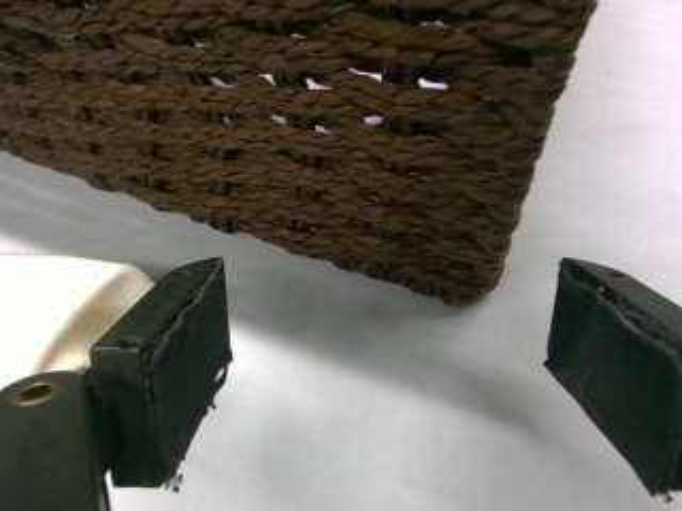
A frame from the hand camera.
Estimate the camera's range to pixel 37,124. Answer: 15.7 cm.
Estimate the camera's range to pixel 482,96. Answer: 8.4 cm.
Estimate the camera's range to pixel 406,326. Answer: 13.0 cm.
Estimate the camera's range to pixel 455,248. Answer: 11.5 cm.
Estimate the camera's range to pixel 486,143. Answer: 8.9 cm.
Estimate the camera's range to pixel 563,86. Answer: 7.6 cm.
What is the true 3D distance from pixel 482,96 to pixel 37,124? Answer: 14.8 cm.
